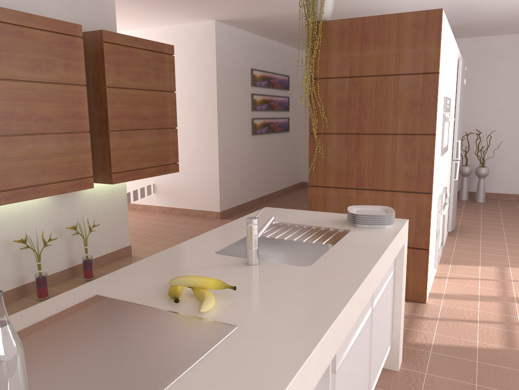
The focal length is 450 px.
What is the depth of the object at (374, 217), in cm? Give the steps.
Endpoints: (347, 217), (394, 218)
Physical size: about 23.5 cm
Size in pixels = sqrt((394 - 347)^2 + (218 - 217)^2) = 47 px
Distance from the camera = focal length * physical size / size in pixels = 450 * 23.5 / 47 = 225.0 cm
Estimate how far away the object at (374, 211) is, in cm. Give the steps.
Endpoints: (347, 209), (394, 210)
Physical size: about 23.6 cm
Size in pixels = sqrt((394 - 347)^2 + (210 - 209)^2) = 47 px
Distance from the camera = focal length * physical size / size in pixels = 450 * 23.6 / 47 = 226.0 cm
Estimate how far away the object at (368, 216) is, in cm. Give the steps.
Endpoints: (347, 215), (394, 215)
Physical size: about 23.6 cm
Size in pixels = 394 - 347 = 47 px
Distance from the camera = focal length * physical size / size in pixels = 450 * 23.6 / 47 = 226.0 cm
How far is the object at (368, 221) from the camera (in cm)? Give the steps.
Endpoints: (348, 221), (394, 221)
Physical size: about 22.8 cm
Size in pixels = 394 - 348 = 46 px
Distance from the camera = focal length * physical size / size in pixels = 450 * 22.8 / 46 = 223.0 cm
